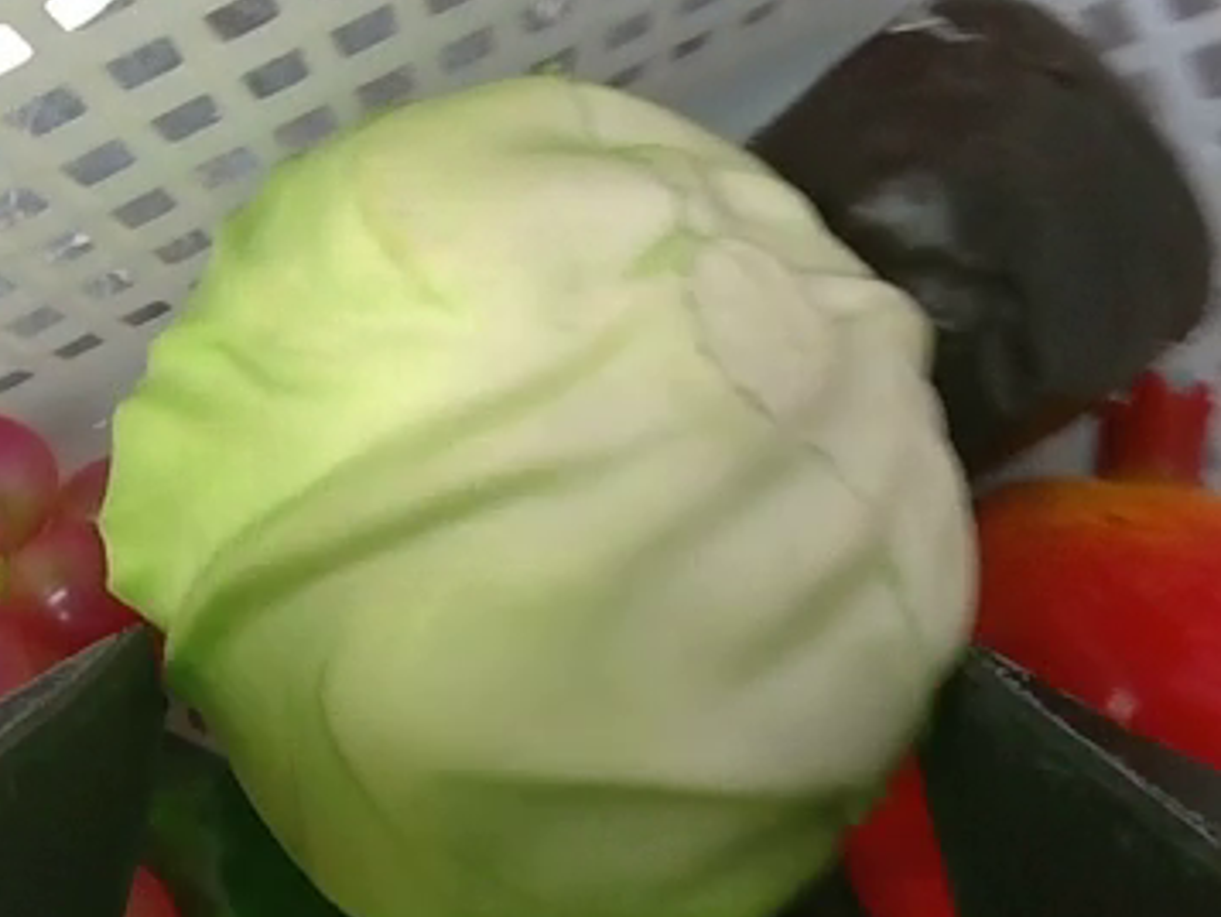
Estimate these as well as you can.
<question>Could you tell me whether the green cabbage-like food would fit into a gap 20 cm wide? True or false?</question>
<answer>True.</answer>
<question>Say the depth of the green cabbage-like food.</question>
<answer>11.0 cm.</answer>
